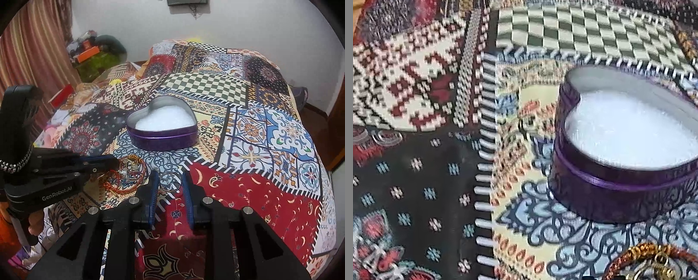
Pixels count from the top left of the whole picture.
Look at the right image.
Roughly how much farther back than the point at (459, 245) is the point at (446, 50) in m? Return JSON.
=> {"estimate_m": 0.118}
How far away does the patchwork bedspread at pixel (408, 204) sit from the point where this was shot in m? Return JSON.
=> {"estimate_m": 0.157}
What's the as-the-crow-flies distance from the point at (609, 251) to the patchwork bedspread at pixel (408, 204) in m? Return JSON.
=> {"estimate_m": 0.104}
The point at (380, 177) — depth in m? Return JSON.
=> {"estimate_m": 0.164}
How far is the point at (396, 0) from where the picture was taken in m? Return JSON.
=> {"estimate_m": 0.513}
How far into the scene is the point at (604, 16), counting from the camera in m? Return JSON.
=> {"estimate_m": 0.327}
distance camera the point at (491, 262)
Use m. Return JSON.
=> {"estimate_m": 0.136}
